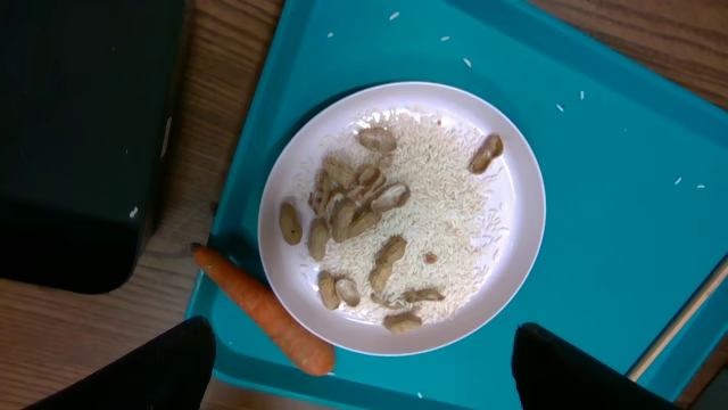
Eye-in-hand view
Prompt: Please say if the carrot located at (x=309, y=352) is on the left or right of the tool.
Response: left

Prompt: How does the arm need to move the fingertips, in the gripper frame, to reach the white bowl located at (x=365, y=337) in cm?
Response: 0.1 to the right / 12.8 down / 12.5 forward

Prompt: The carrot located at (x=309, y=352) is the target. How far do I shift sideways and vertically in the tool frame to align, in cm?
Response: 3.6 to the left / 12.4 down

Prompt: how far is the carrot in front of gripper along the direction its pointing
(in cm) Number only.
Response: 10.7

